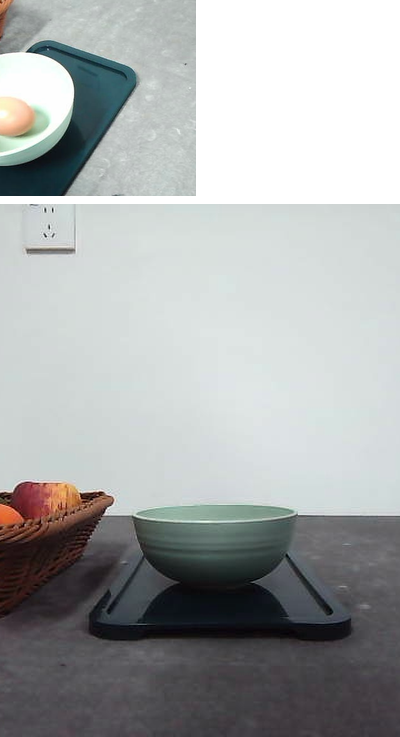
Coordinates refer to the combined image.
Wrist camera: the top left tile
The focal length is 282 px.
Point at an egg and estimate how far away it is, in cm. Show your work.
Pixel: (6, 116)
Endpoints: (4, 135), (10, 97)
Size in pixels = √((10 - 4)² + (135 - 97)²) = 38 px
True size ≈ 3.9 cm
Distance = focal length × true size / size in pixels = 282 × 3.9 / 38 = 28.9 cm
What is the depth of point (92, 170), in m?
0.297
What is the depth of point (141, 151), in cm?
30.8
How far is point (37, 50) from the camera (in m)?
0.399
